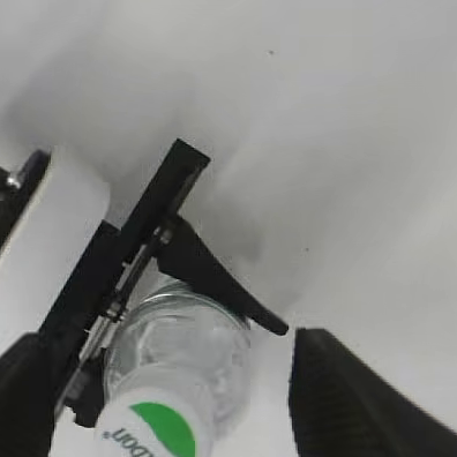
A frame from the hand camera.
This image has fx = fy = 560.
Distance from the fingertips to the bottle at (178,354): 7.7 centimetres.
